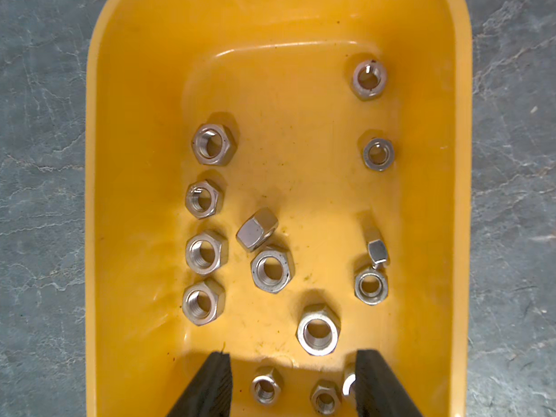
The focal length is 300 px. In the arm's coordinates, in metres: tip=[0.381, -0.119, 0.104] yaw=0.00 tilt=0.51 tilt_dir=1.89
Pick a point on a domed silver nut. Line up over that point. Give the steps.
Domed silver nut: pixel (203, 298)
Where the gripper would land: (313, 289)
Offset right in the picture ≈ -0.071 m
Offset up in the picture ≈ -0.008 m
Picture right, in the arm's axes = (cos(yaw), sin(yaw)) = (cos(0.00), sin(0.00)) = (1.000, 0.000)
Picture up, in the arm's axes = (-sin(yaw), cos(yaw)) = (0.000, 1.000)
Move = offset right * picture right + offset up * picture up = -0.071 * (1.000, 0.000) + (-0.008) * (0.000, 1.000) = (-0.071, -0.008) m
New position = tip + move = (0.381, -0.119) + (-0.071, -0.008) = (0.310, -0.127) m
Length of the move = sqrt((-0.071)^2 + (-0.008)^2) = 0.071 m
Lined up before the move (within 0.02 m)? 0.071 >= 0.02, so no
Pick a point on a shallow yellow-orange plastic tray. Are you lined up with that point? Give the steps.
Shallow yellow-orange plastic tray: pixel (236, 29)
Where the gripper would land: (313, 289)
Offset right in the picture ≈ -0.043 m
Offset up in the picture ≈ 0.145 m
Picture right, in the arm's axes = (cos(yaw), sin(yaw)) = (cos(0.00), sin(0.00)) = (1.000, 0.000)
Picture up, in the arm's axes = (-sin(yaw), cos(yaw)) = (0.000, 1.000)
Move = offset right * picture right + offset up * picture up = -0.043 * (1.000, 0.000) + 0.145 * (0.000, 1.000) = (-0.043, 0.145) m
New position = tip + move = (0.381, -0.119) + (-0.043, 0.145) = (0.338, 0.026) m
Length of the move = sqrt((-0.043)^2 + 0.145^2) = 0.151 m
Lined up (within 0.02 m)? 0.151 >= 0.02, so no
